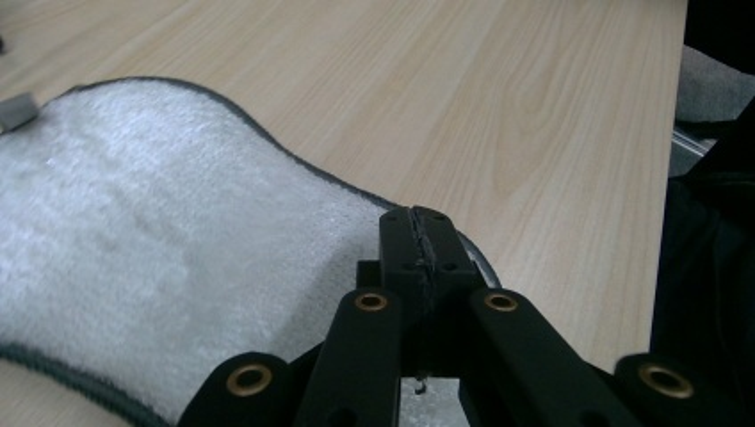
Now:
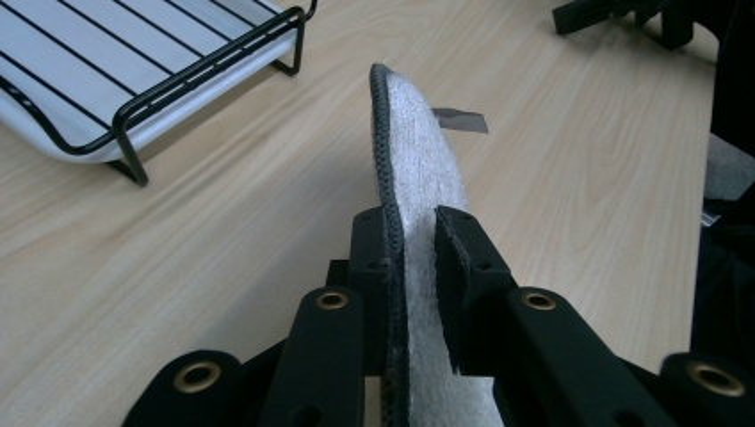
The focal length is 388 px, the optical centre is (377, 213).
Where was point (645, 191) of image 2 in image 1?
[586, 163]
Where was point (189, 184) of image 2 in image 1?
out of view
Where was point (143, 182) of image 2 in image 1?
out of view
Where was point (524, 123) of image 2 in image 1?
[403, 82]
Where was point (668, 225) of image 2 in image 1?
[619, 212]
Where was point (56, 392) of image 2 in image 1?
out of view
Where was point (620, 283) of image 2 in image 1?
hidden
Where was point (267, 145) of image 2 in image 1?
out of view
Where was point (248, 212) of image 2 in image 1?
out of view
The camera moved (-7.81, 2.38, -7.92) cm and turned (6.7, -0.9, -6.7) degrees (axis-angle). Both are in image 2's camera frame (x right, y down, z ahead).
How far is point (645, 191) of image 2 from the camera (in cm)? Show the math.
In image 1: (586, 163)
Lens distortion: small
Corrected for the turn = (586, 163) rotated by (-6.7, 0.9, 6.7) degrees = (595, 233)
Shift in x = 595 − 645 = -50 px
Pixels from centre = 595 − 377 = 218 px
Depth = (focal length × move right − pixels from centre × move ahead) ÷ shift = (388 × (-7.81) − 218 × (-7.92)) ÷ (-50) = (-3030.28 − (-1726.56)) ÷ (-50) = -1303.72 ÷ (-50) = 26.1 cm
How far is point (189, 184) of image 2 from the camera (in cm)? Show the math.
In image 1: out of view, so can't triangulate
Depth ≈ 17.6 cm
